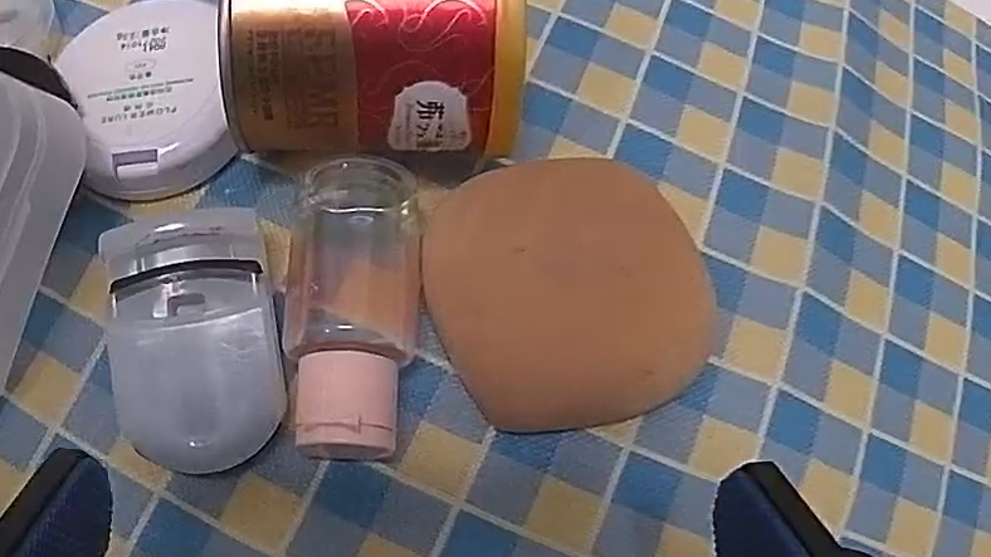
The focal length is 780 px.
If a tracker's offset is estimated x minus true x (rightward positive), and it put the estimate on the white round compact when the truth was the brown sponge puff, is the offset positive or negative? Answer: negative
Were the white round compact exchanged with an item placed at the very middle of the picture, in which direction, left or right, would the white round compact be carried? Answer: right
In pixel coordinates where y counts downward from the top row, which of the white round compact or the brown sponge puff has the larger y value? Answer: the brown sponge puff
If a grasp were aimed at the exact centre of this view, on which side of the eyelash curler case near 191,351 would the gripper close, right or left? Answer: right
Trimming the image from the bottom edge upward, which of the brown sponge puff or the white round compact stays visible longer? Answer: the white round compact
Which way should a wrist camera swing, right or left, to re-center its view from the brown sponge puff to the pink cap near 348,405? Answer: left
